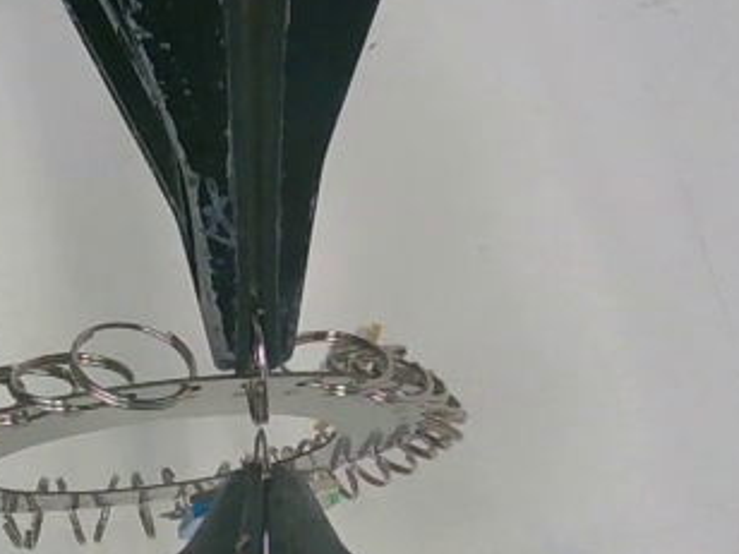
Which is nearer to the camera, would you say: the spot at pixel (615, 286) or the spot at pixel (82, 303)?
the spot at pixel (82, 303)
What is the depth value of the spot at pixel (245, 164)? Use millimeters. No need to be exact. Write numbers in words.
one hundred forty millimetres
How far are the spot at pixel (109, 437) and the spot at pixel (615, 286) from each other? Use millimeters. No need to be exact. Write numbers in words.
two hundred ninety-six millimetres
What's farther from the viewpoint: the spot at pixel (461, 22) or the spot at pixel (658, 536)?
the spot at pixel (461, 22)
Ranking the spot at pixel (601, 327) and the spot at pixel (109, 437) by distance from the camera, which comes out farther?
the spot at pixel (601, 327)
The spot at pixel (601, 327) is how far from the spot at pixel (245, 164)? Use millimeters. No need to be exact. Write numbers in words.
four hundred twenty-eight millimetres
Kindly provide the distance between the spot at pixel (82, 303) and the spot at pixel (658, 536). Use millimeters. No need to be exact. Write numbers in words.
three hundred twenty-six millimetres
